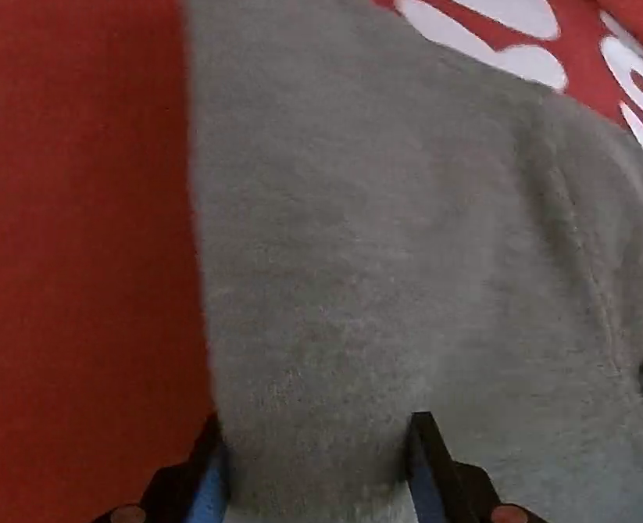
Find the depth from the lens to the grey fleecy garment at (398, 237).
About 14.5 centimeters.
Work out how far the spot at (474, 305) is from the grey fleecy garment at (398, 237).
That's roughly 3.7 centimeters.
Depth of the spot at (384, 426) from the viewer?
About 12.5 centimeters.
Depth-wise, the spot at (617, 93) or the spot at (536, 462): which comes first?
The spot at (536, 462), I think.
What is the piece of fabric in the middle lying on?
It is lying on a red surface with white shapes in one corner.
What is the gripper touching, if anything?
Apparently the soft fabric between its jaws
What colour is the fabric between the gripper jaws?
Grey
